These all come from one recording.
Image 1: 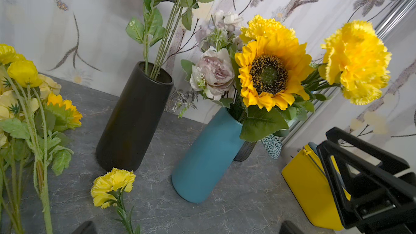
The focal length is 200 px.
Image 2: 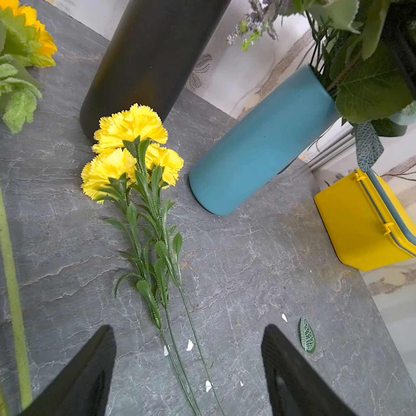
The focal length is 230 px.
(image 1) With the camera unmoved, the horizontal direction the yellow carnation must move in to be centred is left.
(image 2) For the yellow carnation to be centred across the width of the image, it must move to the right.
